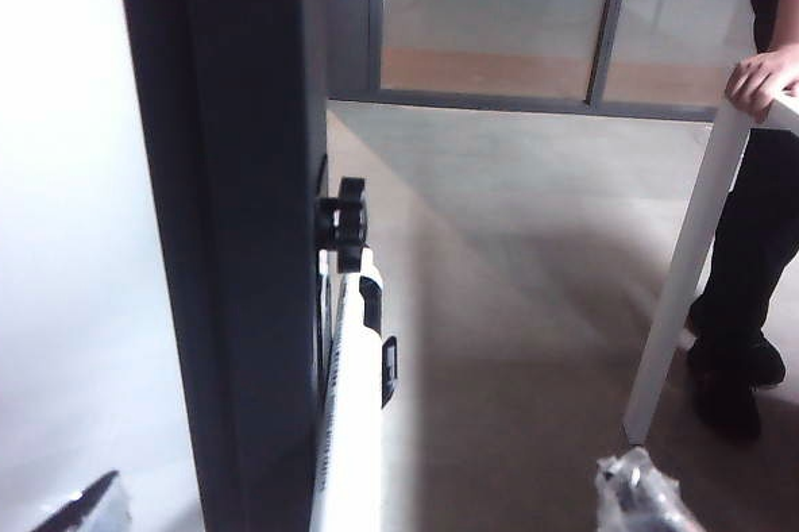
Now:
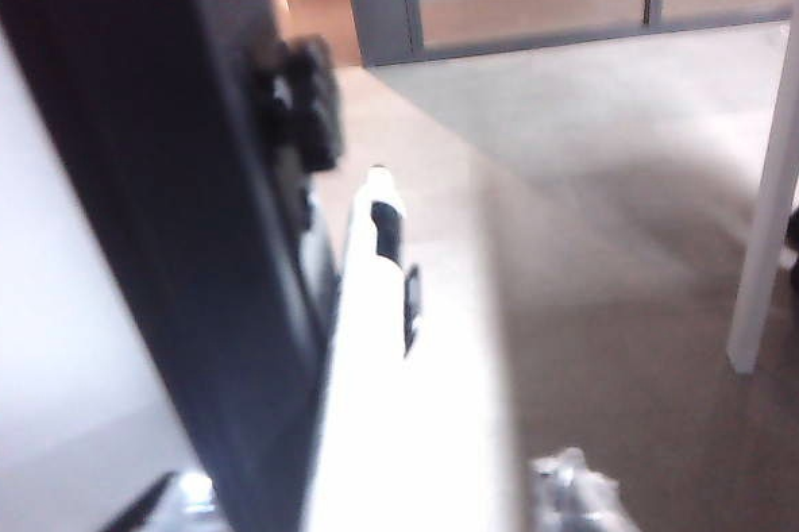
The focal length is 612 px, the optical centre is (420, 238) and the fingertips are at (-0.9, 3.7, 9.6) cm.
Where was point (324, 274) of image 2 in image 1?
[328, 339]
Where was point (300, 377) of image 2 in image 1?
[307, 414]
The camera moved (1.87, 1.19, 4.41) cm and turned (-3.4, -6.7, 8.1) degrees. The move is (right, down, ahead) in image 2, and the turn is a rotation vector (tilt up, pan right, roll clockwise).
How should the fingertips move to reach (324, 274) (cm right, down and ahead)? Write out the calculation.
In image 1: (328, 339)
Lens distortion: small
Corrected for the turn = (328, 339) rotated by (3.4, 6.7, -8.1) degrees = (413, 308)
Shift in x = 413 - 324 = 89 px
Pixels from centre = 413 - 420 = -7 px
Depth = (focal length × move right - pixels from centre × move ahead) / shift = (612 × 1.87 - (-7) × 4.41) / 89 = (1144.44 - (-30.87)) / 89 = 1175.31 / 89 = 13.2 cm
Right of the camera = (x - centre x) × depth / focal length = (324 - 420) × 13.2 / 612 = -2.1 cm
Down from the camera = (y - centre y) × depth / focal length = (274 - 238) × 13.2 / 612 = 0.8 cm
Offset = (right, down, depth) - fingertips = (-2.1, 0.8, 13.2) - (-0.9, 3.7, 9.6) = (-1.2, -2.9, 3.6) cm
Would the fingertips close on that exact spot? no
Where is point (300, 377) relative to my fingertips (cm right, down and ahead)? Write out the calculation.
In image 1: (307, 414)
Lens distortion: small
Corrected for the turn = (307, 414) rotated by (3.4, 6.7, -8.1) degrees = (403, 382)
Shift in x = 403 - 300 = 103 px
Pixels from centre = 403 - 420 = -17 px
Depth = (focal length × move right - pixels from centre × move ahead) / shift = (612 × 1.87 - (-17) × 4.41) / 103 = (1144.44 - (-74.97)) / 103 = 1219.41 / 103 = 11.8 cm
Right of the camera = (x - centre x) × depth / focal length = (300 - 420) × 11.8 / 612 = -2.3 cm
Down from the camera = (y - centre y) × depth / focal length = (377 - 238) × 11.8 / 612 = 2.7 cm
Offset = (right, down, depth) - fingertips = (-2.3, 2.7, 11.8) - (-0.9, 3.7, 9.6) = (-1.4, -1.0, 2.2) cm
Would the fingertips close on that exact spot? no
